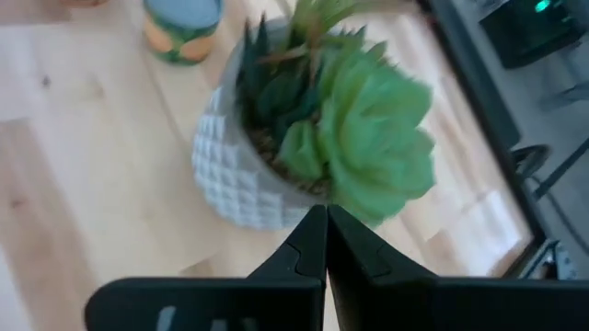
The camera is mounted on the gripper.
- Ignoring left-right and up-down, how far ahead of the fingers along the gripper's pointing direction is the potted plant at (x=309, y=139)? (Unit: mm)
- 40 millimetres.
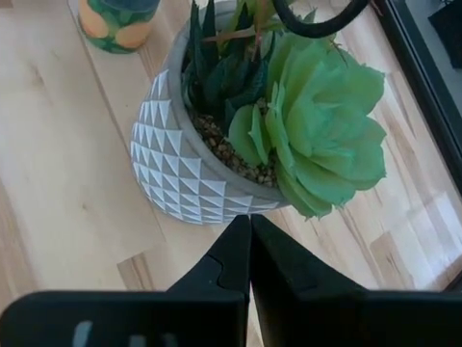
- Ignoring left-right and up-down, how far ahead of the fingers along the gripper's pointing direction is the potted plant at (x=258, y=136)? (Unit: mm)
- 43 millimetres.
